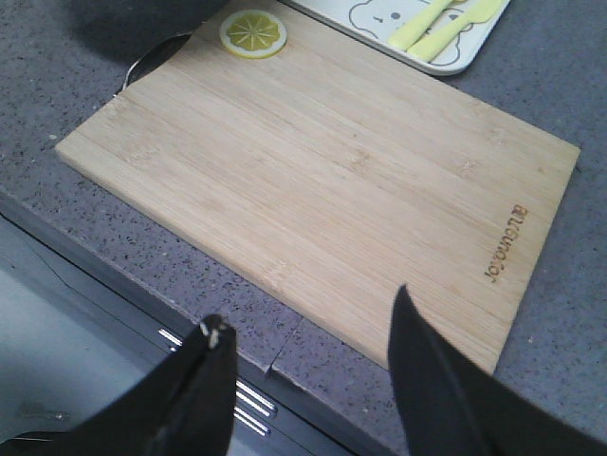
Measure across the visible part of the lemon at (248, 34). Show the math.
Physical size ~ 5.7 cm
Edge pixels: (220, 34), (286, 34)
Size in pixels = 286 - 220 = 66 px
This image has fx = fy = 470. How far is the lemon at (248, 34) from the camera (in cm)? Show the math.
Depth = focal length * physical size / size in pixels = 470 * 5.7 / 66 = 40.6 cm
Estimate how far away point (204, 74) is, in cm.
38.3
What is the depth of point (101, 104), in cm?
37.8
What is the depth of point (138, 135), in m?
0.35
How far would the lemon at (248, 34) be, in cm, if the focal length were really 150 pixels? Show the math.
Depth = focal length * physical size / size in pixels = 150 * 5.7 / 66 = 13.0 cm
